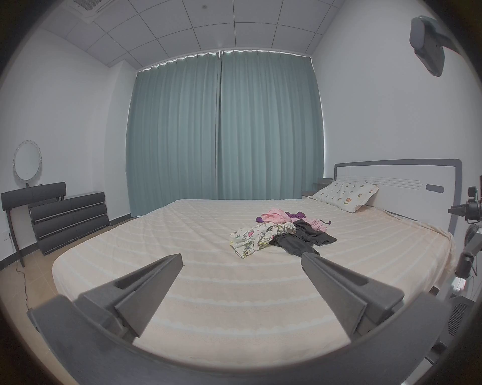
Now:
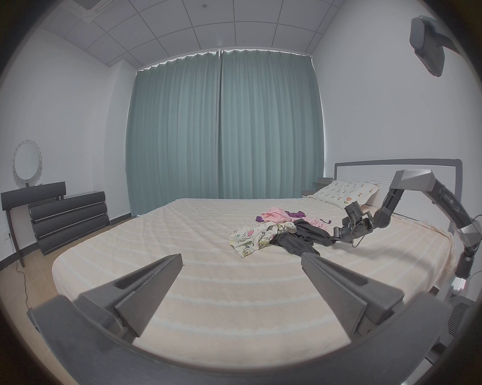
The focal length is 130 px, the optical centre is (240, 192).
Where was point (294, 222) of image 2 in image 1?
[294, 222]
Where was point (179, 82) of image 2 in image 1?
[179, 83]
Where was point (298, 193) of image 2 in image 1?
[298, 194]
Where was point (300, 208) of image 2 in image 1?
[299, 209]
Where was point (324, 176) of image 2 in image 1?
[324, 176]
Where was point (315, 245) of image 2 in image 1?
[314, 245]
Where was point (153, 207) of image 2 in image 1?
[153, 207]
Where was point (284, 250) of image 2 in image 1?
[284, 251]
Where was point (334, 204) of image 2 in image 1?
[334, 204]
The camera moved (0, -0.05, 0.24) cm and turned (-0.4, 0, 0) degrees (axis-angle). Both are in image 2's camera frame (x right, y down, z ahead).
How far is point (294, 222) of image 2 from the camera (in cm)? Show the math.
Same point in image 1: (294, 222)
Lens distortion: small
Without the rotation = (294, 222) rotated by (0.4, 0, 0) degrees = (294, 221)
Disparity in y = 221 - 222 = -1 px, too small to triangulate
Depth by eye ≈ 64.7 cm
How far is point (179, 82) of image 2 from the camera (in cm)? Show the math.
Same point in image 1: (179, 83)
Lens distortion: too large to triangulate
Depth by eye ≈ 161.1 cm
